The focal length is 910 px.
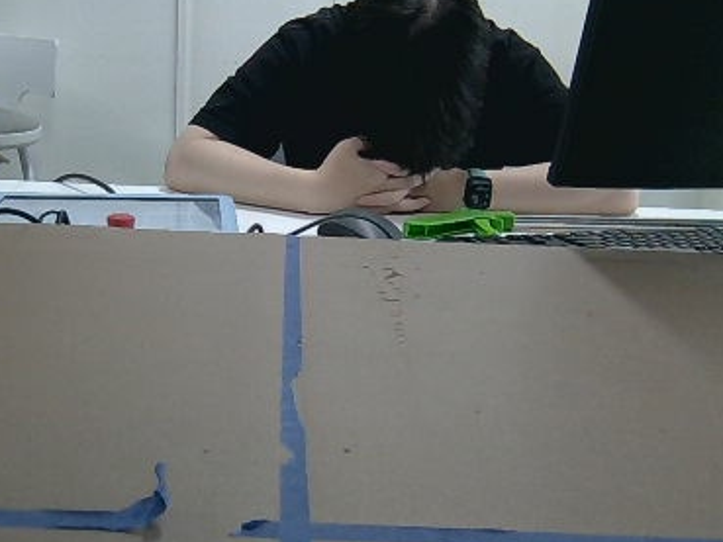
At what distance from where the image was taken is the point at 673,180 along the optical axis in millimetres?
785

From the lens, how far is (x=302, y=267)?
0.60 metres

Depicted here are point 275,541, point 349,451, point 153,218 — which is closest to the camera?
point 275,541

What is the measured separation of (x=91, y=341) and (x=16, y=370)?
0.05m

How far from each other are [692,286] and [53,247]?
0.43 m

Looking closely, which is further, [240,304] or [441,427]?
[240,304]

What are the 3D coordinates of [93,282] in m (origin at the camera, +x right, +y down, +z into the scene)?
(-0.161, 0.007, 0.532)

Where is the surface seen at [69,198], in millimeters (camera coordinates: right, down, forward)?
(-355, -89, 1078)

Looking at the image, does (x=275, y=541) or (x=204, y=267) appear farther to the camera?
(x=204, y=267)

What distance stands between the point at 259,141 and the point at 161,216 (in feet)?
1.09

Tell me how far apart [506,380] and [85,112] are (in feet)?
7.38

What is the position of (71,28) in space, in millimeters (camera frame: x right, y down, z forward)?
(-782, -657, 2401)

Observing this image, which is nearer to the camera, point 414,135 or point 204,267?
point 204,267

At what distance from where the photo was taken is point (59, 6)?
2.38 metres

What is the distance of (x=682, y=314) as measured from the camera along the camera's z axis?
557 mm

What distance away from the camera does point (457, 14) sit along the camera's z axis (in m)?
1.23

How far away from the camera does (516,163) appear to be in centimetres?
137.0

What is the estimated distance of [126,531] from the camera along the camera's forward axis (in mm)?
285

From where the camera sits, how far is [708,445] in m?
0.39

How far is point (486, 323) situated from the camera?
0.51 m

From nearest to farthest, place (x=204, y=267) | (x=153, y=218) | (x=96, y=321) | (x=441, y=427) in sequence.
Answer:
1. (x=441, y=427)
2. (x=96, y=321)
3. (x=204, y=267)
4. (x=153, y=218)

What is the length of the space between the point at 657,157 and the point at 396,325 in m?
0.37

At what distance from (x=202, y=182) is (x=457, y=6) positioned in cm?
41.6
